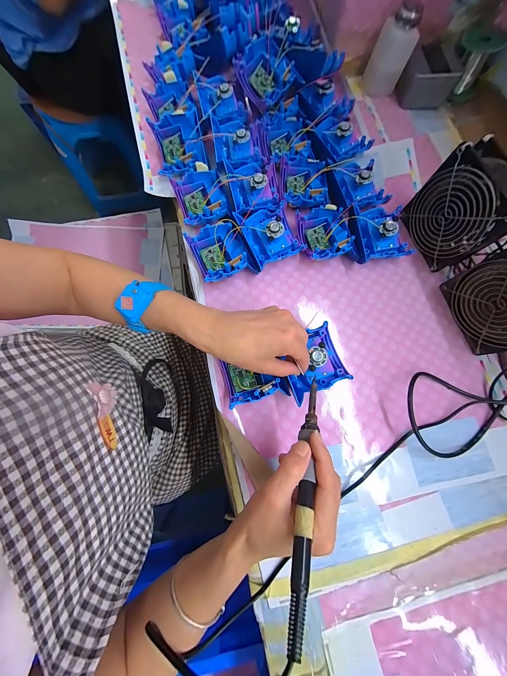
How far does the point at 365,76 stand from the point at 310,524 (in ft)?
2.408

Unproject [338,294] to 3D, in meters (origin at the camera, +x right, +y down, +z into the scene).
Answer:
(0.134, -0.068, 0.352)

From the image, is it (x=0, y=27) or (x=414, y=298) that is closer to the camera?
(x=414, y=298)

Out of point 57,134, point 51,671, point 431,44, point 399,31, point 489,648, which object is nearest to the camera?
point 51,671

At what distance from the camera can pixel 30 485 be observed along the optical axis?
15.4cm

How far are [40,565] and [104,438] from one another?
83 mm

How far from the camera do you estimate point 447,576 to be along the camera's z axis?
272mm

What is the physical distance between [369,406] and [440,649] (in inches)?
10.44

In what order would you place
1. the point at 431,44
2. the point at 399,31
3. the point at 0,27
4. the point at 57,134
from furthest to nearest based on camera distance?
the point at 57,134
the point at 0,27
the point at 431,44
the point at 399,31

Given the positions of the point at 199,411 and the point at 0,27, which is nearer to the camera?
the point at 199,411

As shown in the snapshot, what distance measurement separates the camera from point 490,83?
1.418 ft

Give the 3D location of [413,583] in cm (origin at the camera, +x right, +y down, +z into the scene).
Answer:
(19.2, 29.5, 26.8)

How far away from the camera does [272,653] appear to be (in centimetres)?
25.4

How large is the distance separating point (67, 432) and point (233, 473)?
0.641 ft

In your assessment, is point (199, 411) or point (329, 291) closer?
point (329, 291)

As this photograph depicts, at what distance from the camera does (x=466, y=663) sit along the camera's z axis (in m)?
0.243

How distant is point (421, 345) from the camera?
0.335 metres

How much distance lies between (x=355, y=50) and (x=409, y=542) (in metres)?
0.815

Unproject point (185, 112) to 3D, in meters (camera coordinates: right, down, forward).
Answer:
(-0.105, -0.351, 0.347)

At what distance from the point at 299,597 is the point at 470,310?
390 millimetres

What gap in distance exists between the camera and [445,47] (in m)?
0.431

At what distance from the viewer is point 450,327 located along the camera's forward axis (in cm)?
34.7

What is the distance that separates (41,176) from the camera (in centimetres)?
121.1
